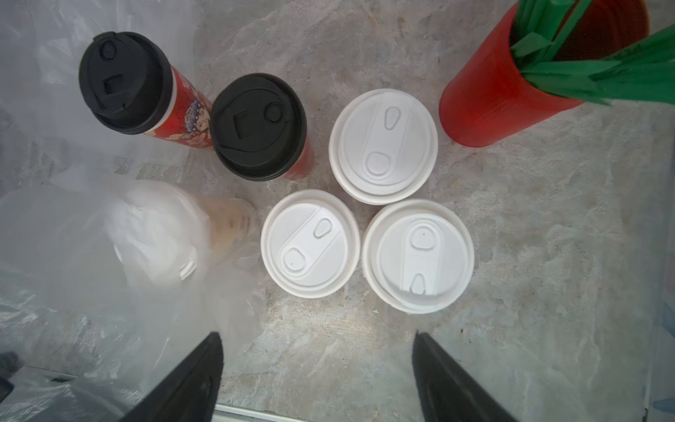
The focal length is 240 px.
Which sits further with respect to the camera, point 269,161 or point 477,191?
point 477,191

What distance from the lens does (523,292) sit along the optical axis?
1.134 ft

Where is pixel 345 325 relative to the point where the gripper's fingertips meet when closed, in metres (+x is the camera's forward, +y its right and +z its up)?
(0.282, 0.036, -0.119)

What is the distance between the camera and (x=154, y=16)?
0.409 metres

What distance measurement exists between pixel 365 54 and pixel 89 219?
54.9cm

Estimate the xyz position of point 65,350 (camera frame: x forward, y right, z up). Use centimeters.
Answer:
(43.6, -47.4, -24.0)

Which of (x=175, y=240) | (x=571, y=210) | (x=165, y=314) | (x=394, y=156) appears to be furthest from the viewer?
(x=165, y=314)

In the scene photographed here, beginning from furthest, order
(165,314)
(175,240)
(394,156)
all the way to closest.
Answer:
(165,314) > (175,240) > (394,156)

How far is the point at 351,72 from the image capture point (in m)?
0.373

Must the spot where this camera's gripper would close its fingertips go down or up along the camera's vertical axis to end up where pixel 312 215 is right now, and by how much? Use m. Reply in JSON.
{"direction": "up", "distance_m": 0.047}

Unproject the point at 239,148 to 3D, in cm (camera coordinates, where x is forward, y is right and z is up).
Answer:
(20.5, -7.2, 5.0)

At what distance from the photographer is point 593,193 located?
1.091 feet

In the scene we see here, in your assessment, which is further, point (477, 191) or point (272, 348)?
point (272, 348)

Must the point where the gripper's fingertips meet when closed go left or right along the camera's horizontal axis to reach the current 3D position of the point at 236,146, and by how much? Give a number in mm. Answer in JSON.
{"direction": "left", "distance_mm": 75}

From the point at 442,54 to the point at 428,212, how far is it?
294 mm

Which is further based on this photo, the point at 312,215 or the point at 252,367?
the point at 252,367

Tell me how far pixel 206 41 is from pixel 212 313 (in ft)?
1.409

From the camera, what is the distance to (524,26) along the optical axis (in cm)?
19.5

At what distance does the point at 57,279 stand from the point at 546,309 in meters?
0.823

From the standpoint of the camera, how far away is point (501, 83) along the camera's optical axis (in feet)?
0.720

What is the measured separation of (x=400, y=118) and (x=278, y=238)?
0.443 ft

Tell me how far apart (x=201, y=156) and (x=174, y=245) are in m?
0.232

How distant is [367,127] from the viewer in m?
0.195

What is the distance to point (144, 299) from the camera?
0.417m

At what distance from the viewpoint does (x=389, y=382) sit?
37.0 cm

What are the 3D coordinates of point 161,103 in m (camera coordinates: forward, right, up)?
(0.229, -0.156, 0.097)

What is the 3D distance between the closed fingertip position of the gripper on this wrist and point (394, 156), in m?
0.143
